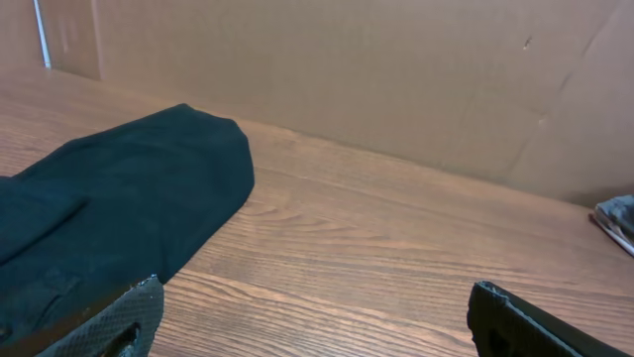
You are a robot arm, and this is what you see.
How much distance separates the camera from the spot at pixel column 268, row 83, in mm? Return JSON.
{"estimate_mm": 576}

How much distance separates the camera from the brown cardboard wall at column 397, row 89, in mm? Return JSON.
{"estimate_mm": 568}

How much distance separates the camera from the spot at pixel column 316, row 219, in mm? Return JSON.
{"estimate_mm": 400}

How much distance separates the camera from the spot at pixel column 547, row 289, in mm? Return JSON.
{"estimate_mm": 391}

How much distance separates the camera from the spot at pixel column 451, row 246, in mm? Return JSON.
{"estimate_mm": 420}

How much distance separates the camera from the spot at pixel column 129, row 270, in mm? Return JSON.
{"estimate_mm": 262}

